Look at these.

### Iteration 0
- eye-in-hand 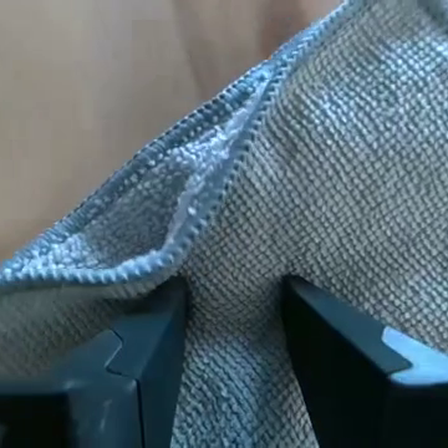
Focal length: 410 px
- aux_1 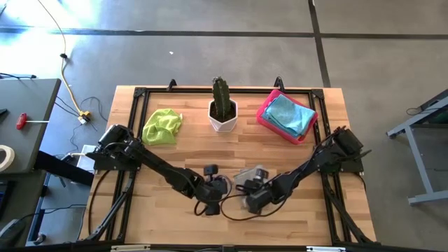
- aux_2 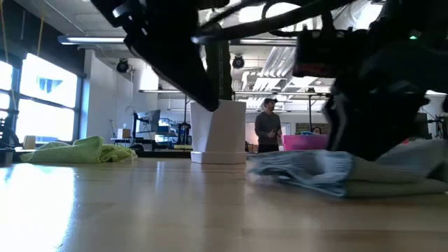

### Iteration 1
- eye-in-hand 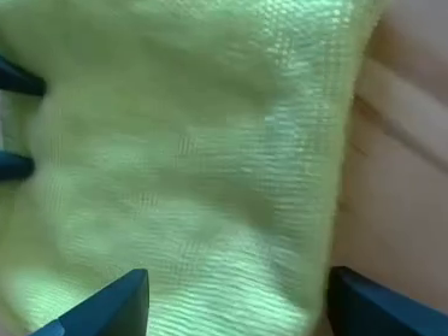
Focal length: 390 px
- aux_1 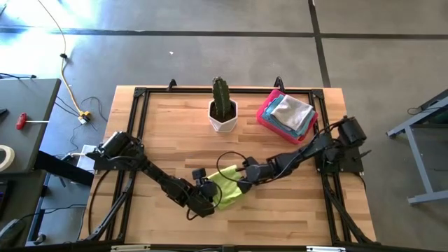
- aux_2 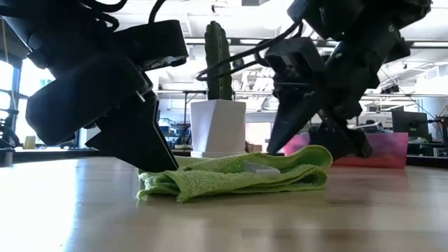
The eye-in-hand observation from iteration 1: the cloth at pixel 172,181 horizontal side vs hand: left
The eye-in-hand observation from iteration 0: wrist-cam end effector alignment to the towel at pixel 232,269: left 0cm / up 1cm
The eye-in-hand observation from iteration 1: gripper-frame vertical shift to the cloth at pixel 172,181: up 2cm
